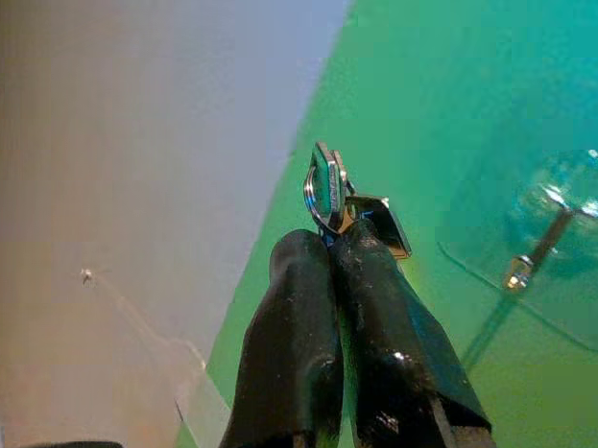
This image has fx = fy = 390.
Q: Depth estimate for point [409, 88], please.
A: Roughly 13.2 cm
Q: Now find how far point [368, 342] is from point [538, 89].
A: Roughly 8.9 cm
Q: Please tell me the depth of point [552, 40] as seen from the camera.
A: Roughly 10.4 cm
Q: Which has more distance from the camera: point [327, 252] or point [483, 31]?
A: Point [483, 31]
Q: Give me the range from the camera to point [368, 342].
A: Roughly 6.3 cm
